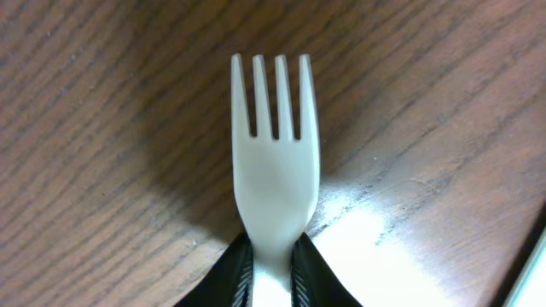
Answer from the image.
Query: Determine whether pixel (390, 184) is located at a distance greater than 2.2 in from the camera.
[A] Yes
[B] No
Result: [A] Yes
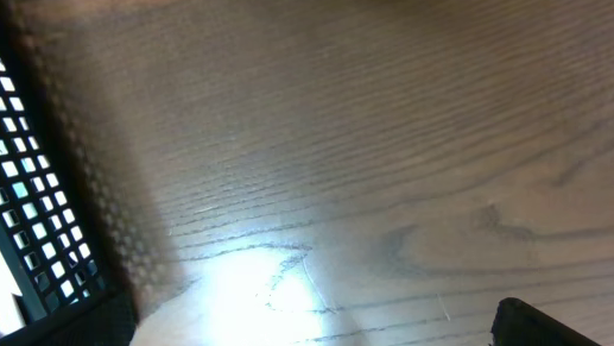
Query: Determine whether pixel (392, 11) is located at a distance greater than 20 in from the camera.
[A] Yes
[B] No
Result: [B] No
